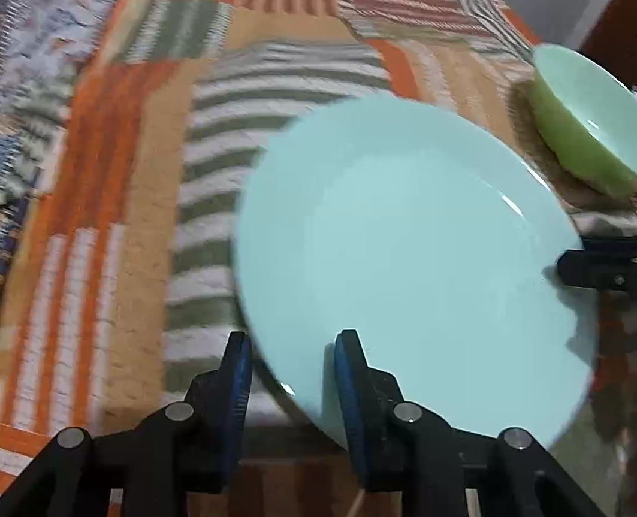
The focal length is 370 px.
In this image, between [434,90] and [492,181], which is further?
[434,90]

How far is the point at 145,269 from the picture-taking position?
0.515 ft

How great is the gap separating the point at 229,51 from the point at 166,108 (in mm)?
113

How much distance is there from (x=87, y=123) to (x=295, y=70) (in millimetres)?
147

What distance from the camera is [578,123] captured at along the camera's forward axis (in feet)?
0.573

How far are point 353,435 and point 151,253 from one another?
4.94 inches

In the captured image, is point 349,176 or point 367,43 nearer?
point 349,176

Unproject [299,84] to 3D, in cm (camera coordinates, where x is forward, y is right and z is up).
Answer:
(20.0, -1.0, 10.3)

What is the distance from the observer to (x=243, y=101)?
18.8 cm

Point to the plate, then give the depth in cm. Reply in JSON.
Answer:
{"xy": [410, 269], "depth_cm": 15.1}

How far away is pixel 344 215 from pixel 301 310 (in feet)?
0.150

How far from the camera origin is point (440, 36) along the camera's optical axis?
0.324 m

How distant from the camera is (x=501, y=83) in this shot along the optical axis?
24.8 centimetres

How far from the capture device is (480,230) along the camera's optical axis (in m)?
0.167

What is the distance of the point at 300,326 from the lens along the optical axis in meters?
0.126

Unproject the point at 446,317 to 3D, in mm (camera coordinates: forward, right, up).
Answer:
(145, 53, -24)

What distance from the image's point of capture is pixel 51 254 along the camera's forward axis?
169mm

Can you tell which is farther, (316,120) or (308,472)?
(316,120)
